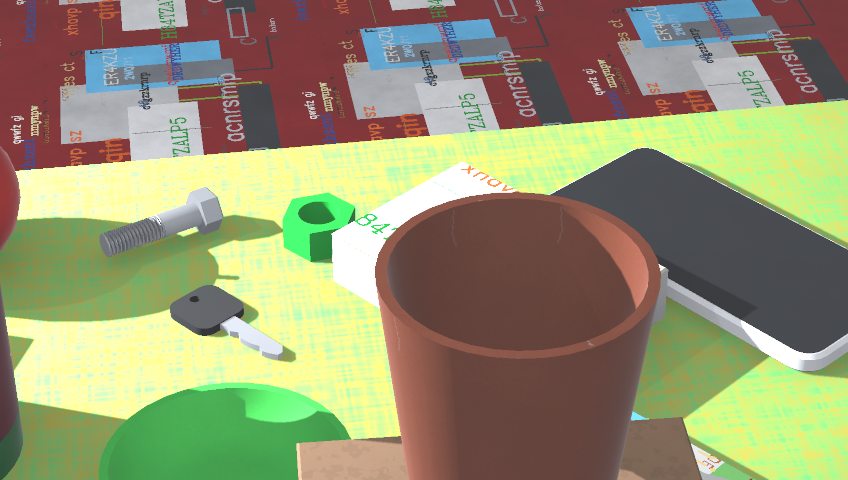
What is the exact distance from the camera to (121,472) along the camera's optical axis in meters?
0.666

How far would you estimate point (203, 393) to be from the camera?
2.269 ft

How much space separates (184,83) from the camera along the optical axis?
270.3 cm

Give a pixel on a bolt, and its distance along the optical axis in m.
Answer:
(167, 223), 0.790 m

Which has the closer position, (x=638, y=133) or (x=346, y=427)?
(x=346, y=427)

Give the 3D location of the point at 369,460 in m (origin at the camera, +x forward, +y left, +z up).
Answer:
(0.576, 0.016, -0.063)

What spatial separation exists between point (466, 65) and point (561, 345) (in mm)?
2218

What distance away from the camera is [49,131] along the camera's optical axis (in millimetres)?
2604

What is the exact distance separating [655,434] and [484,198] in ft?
0.346

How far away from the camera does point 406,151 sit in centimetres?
85.3

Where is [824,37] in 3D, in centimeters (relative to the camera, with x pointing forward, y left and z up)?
(280.0, -55.6, 28.1)

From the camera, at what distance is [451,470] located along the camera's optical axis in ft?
1.636

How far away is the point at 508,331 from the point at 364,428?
174 millimetres

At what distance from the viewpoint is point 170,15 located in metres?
2.860

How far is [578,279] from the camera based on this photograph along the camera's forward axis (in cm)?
52.6

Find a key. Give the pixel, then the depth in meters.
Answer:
[219,315], 0.753 meters

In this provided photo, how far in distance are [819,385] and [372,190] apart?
8.16 inches

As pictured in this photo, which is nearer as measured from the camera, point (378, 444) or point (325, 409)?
point (378, 444)

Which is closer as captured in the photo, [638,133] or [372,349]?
[372,349]
